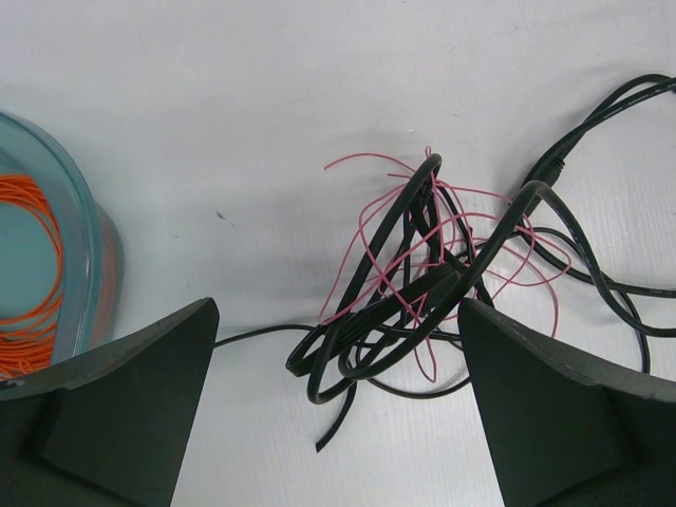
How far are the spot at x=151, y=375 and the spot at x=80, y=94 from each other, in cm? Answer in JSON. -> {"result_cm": 25.1}
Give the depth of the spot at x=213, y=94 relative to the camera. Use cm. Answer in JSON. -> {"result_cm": 26.8}
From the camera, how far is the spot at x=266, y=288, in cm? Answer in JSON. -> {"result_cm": 27.1}
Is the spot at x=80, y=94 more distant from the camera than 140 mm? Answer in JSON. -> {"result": true}
